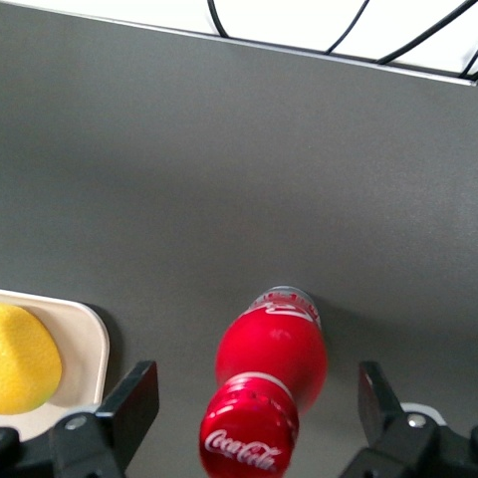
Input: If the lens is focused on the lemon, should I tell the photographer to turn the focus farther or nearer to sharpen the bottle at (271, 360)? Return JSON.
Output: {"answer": "nearer"}
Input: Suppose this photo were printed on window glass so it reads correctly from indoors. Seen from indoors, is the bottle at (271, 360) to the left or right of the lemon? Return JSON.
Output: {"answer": "right"}
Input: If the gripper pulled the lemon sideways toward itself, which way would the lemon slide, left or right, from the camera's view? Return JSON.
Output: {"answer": "right"}
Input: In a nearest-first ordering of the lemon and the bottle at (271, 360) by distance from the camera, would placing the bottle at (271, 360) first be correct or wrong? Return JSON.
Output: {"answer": "correct"}
